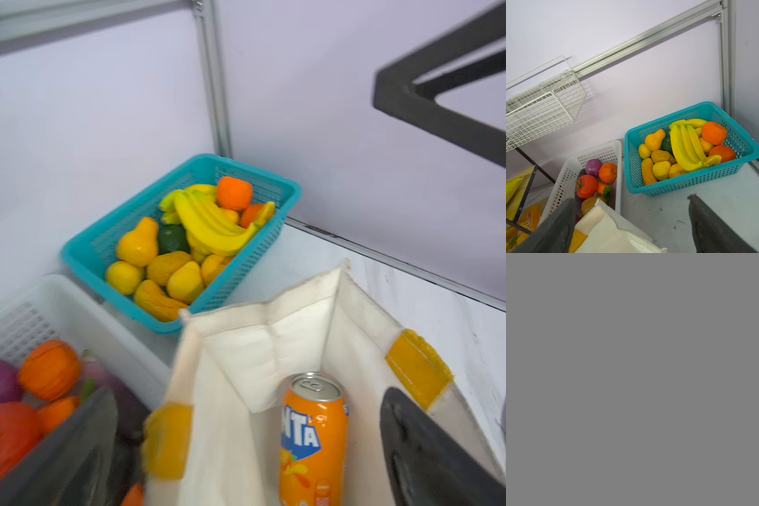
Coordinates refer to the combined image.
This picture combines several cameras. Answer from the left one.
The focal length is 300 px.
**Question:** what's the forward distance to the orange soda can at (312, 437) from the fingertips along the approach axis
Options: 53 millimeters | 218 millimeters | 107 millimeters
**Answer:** 107 millimeters

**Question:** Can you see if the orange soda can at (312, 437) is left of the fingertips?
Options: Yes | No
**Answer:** No

